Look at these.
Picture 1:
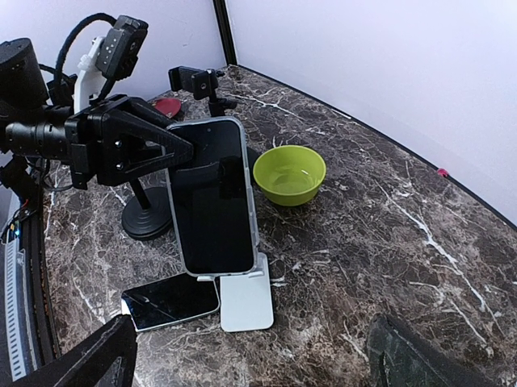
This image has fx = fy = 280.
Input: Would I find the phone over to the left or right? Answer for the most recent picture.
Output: left
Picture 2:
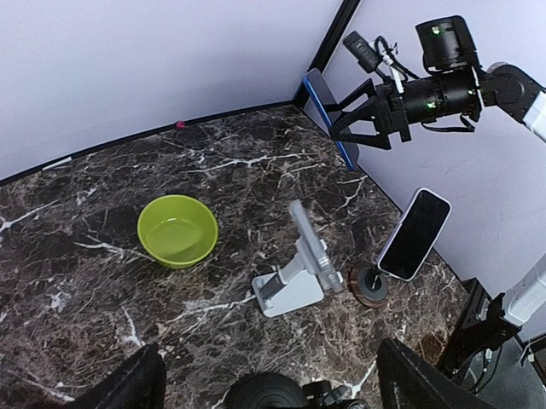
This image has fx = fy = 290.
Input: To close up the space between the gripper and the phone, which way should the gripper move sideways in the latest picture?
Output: right
